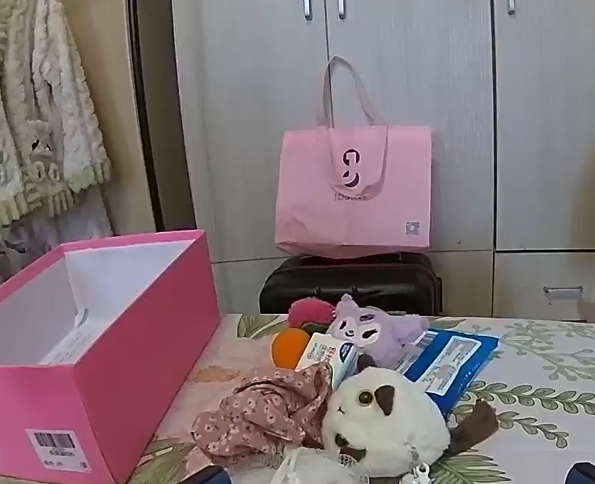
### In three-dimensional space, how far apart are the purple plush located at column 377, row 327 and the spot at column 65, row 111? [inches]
42.0

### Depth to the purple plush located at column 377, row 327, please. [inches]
17.3

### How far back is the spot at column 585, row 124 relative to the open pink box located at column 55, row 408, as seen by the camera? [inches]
27.3

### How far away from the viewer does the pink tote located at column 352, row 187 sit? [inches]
41.4

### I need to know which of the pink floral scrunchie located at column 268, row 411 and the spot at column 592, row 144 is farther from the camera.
spot at column 592, row 144

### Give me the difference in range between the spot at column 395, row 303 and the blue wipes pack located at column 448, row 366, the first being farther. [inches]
22.3

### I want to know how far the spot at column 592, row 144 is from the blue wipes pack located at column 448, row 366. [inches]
33.8

